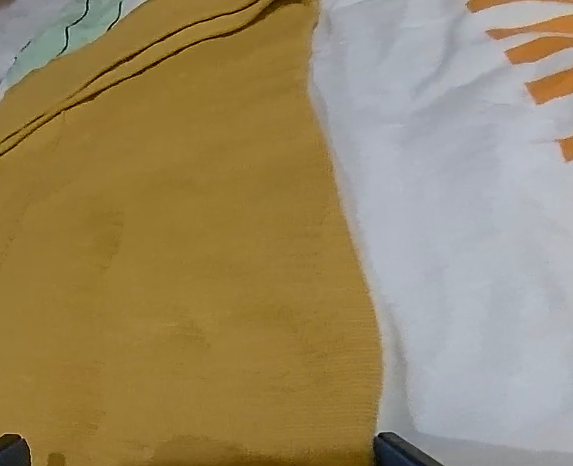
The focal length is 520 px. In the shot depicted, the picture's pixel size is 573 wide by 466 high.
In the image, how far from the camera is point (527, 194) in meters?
0.168

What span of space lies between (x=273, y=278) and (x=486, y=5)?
0.198 metres

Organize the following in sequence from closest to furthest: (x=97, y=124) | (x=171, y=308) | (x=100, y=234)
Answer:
(x=171, y=308), (x=100, y=234), (x=97, y=124)

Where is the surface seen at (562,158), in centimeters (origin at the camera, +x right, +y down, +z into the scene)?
(10.1, -3.0, 17.1)

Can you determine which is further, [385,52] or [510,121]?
[385,52]

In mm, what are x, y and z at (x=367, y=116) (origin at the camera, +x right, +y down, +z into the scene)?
(36, -51, 223)

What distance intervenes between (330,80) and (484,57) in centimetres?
7.7

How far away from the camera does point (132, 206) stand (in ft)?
0.803

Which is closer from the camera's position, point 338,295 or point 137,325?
point 338,295

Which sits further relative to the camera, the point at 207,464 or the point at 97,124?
the point at 97,124

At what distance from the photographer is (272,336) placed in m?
0.163

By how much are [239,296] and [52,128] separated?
0.902 ft

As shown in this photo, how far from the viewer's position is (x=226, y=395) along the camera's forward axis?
15.6cm

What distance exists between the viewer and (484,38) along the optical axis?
0.234m

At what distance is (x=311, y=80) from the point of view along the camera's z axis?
261mm

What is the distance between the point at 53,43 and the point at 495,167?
0.564 metres

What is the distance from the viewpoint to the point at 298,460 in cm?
13.4

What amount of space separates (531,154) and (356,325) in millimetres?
93

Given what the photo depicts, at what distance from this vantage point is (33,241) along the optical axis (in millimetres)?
270

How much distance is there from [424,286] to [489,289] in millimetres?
21

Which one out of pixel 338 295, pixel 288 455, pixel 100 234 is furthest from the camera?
pixel 100 234

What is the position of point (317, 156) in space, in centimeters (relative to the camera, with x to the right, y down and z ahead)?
(1.3, -3.1, 21.0)

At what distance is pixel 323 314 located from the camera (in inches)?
6.33
